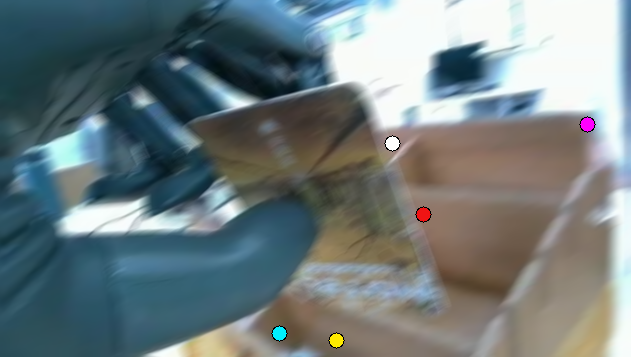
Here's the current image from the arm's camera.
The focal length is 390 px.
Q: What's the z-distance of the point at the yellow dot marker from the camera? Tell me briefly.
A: About 6.5 inches from the camera.
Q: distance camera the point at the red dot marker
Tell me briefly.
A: About 7.8 inches.
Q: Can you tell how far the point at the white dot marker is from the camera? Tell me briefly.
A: Estimated at 10.2 inches.
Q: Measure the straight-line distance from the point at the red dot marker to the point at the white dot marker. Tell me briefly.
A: About 2.9 inches apart.
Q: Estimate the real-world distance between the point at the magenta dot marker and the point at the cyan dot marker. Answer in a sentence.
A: My estimate is 6.8 inches.
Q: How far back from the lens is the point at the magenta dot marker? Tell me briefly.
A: Estimated at 6.9 inches.
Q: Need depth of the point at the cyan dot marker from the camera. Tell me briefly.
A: 7.3 inches.
